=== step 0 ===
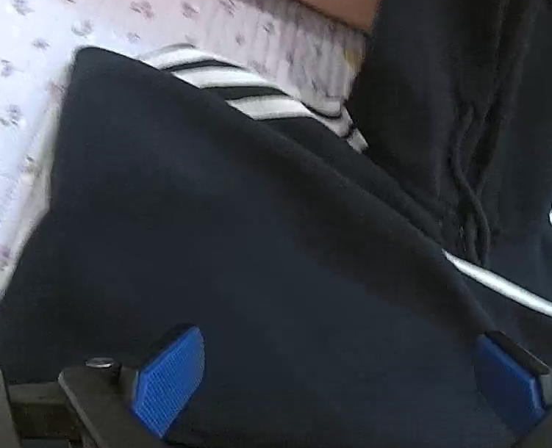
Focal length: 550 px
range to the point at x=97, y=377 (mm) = 96
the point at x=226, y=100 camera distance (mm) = 298
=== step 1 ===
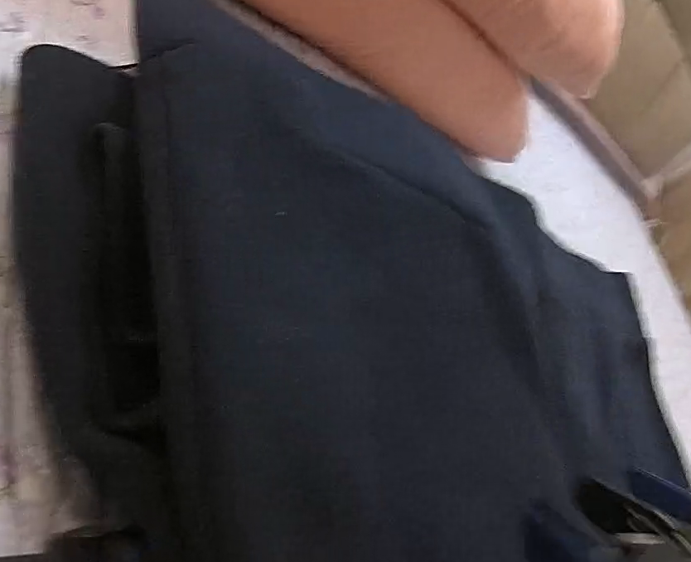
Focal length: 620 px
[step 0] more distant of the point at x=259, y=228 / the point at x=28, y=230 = point at x=259, y=228
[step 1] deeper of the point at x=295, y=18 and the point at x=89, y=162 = point at x=295, y=18
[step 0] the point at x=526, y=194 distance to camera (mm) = 376
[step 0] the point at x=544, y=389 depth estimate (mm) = 96
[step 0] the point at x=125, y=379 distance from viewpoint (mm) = 101
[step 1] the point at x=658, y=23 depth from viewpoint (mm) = 1121
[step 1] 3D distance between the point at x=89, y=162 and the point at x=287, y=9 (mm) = 201
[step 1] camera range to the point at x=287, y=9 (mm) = 325
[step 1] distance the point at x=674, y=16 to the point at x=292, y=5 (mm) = 1168
